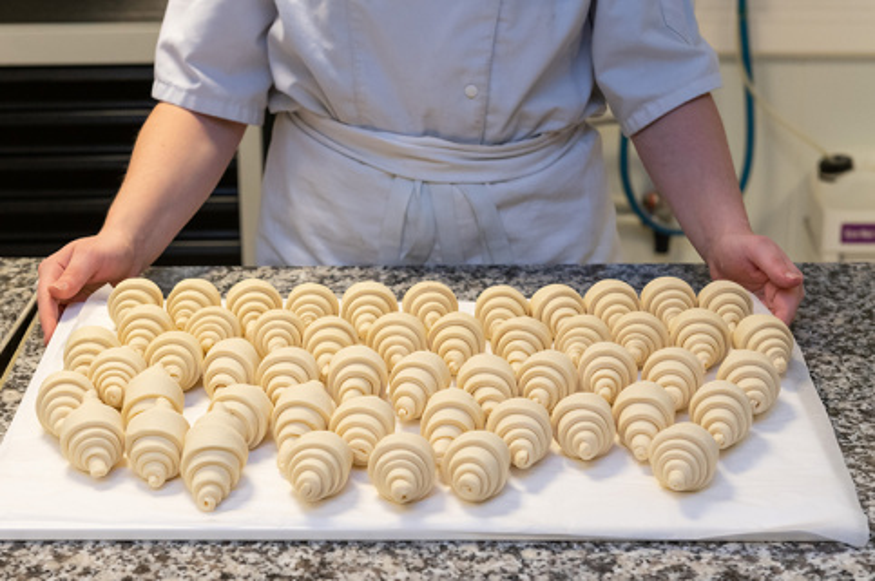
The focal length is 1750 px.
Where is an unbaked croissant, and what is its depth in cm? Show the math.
Position in the image: (212, 458)
Endpoints: (205, 511), (220, 404)
Size in the image = √((220 - 205)² + (511 - 404)²) = 108 px
Real size ≈ 8.5 cm
Depth = focal length · real size / size in the image = 1750 · 8.5 / 108 = 137.7 cm
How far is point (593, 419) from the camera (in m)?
1.419
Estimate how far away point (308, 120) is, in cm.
186.3
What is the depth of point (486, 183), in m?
1.821
